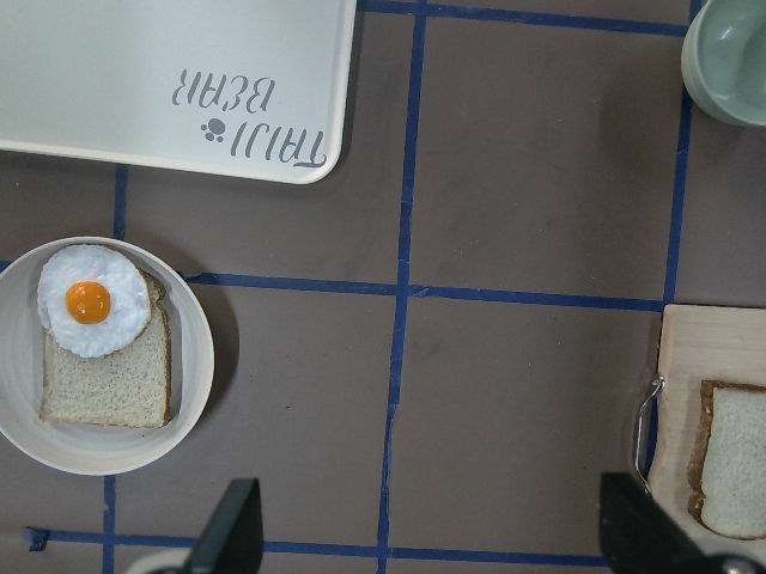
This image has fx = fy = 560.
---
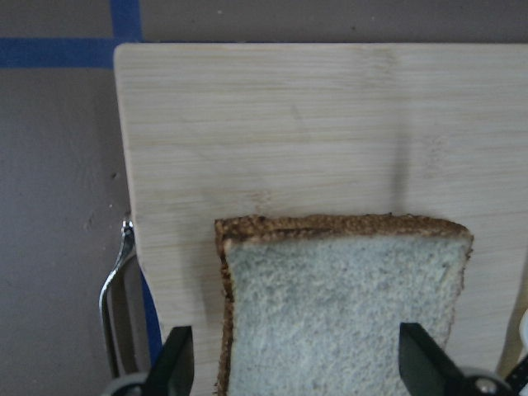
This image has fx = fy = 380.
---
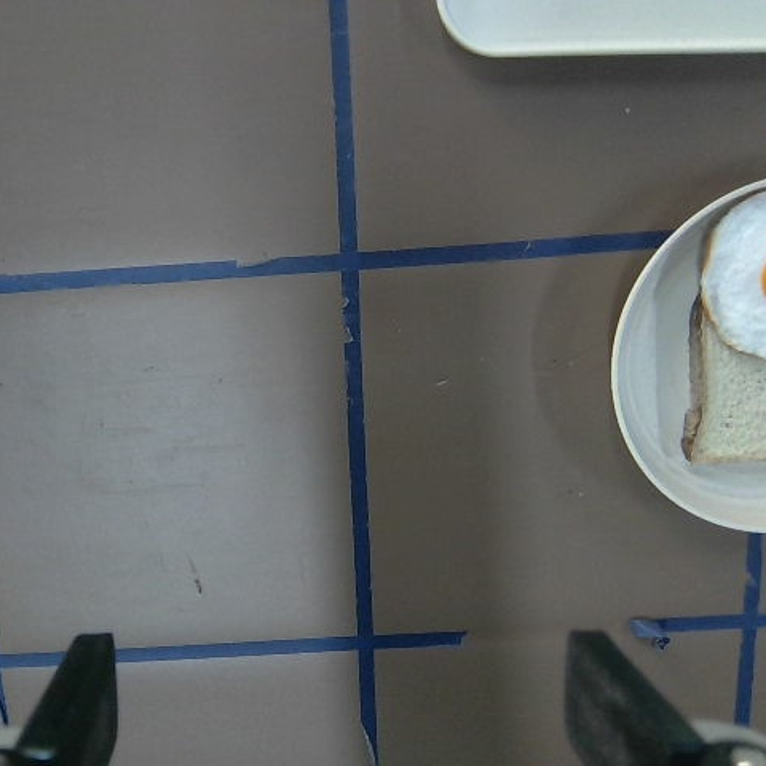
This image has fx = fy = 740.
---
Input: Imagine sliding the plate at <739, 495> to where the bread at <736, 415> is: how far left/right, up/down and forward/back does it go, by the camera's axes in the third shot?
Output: left 1.4 centimetres; up 4.8 centimetres; back 2.0 centimetres
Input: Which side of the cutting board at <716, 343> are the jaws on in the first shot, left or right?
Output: left
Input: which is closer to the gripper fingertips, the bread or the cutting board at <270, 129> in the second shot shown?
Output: the bread
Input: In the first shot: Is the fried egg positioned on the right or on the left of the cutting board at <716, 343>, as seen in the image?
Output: left
